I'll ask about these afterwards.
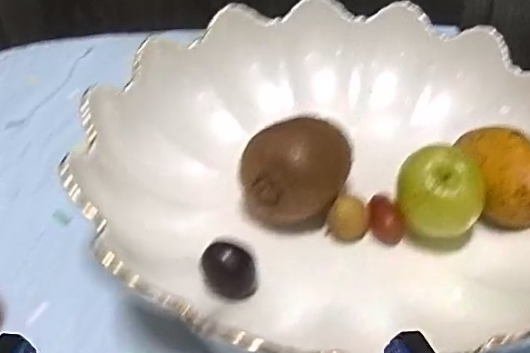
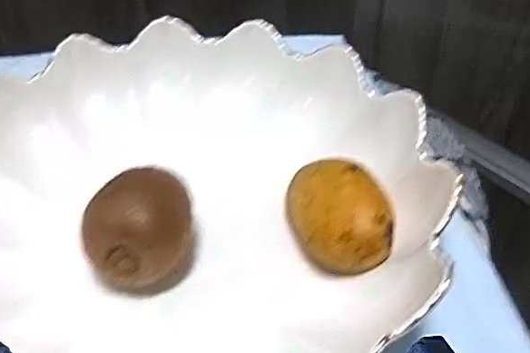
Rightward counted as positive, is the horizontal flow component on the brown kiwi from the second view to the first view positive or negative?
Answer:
Positive.
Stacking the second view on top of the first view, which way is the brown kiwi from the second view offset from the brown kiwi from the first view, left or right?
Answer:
Left.
